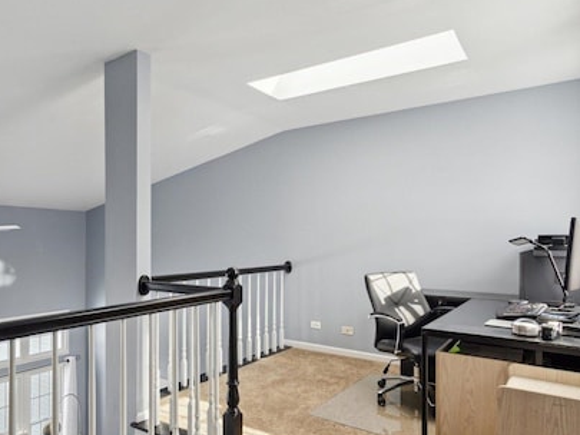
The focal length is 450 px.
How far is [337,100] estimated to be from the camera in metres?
4.36

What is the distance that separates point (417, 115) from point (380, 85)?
81cm

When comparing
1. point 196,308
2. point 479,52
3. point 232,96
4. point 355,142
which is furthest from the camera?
point 355,142

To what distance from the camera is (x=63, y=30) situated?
2597 millimetres

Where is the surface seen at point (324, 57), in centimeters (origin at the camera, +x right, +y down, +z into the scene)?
(23, -116, 340)

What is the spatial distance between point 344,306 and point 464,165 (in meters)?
1.82

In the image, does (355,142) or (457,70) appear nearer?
(457,70)

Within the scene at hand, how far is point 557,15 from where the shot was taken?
9.78 ft

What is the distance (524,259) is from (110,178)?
3133 mm

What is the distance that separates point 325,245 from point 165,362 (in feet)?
7.93

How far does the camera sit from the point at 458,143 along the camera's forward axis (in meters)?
4.46

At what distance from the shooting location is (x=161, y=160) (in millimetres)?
5326

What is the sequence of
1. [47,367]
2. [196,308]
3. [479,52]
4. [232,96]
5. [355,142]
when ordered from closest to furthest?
[196,308]
[479,52]
[232,96]
[355,142]
[47,367]

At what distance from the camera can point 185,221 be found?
19.8 feet

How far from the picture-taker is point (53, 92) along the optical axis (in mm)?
3311

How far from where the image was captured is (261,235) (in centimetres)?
543

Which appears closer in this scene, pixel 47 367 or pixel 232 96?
pixel 232 96

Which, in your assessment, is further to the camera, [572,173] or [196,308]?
[572,173]

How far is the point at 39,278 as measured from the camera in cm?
626

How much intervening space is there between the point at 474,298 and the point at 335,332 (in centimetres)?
159

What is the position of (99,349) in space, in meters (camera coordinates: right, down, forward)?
(-2.99, 2.08, 6.68)

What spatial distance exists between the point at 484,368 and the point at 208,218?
4.14 meters

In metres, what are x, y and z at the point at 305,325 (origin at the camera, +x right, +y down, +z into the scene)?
(0.16, 1.22, 5.06)
